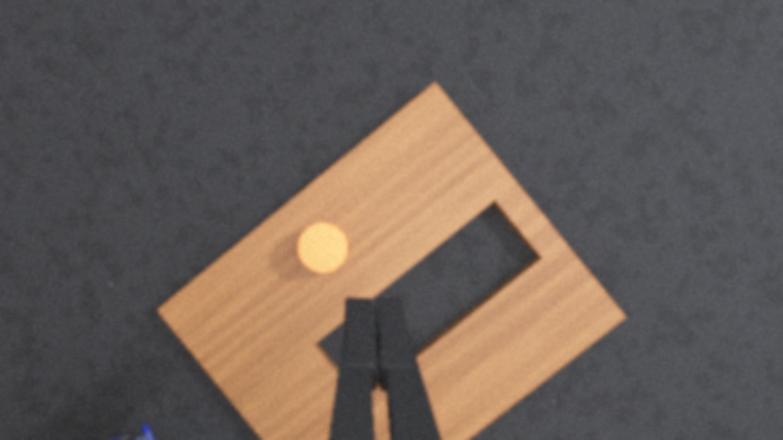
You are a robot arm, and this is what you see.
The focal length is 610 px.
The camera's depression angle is 87°.
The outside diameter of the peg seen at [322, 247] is 2.0 cm.
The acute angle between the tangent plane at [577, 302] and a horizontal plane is 0°.
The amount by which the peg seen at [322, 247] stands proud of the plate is 1.4 cm.
